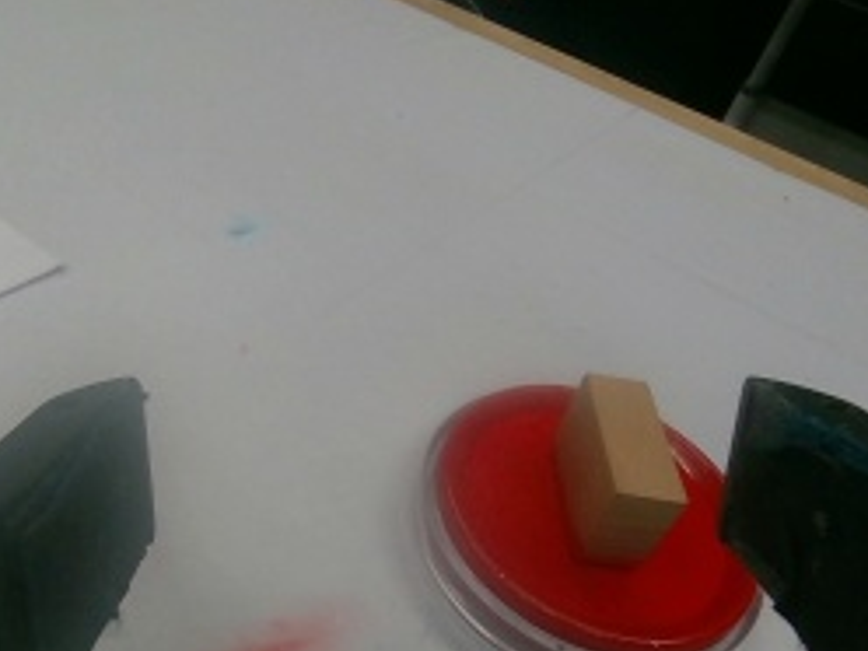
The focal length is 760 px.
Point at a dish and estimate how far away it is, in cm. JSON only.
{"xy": [502, 505], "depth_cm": 16.8}
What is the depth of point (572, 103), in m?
0.402
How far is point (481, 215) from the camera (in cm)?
29.3
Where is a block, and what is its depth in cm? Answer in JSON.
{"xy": [617, 463], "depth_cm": 15.0}
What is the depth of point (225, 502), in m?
0.172
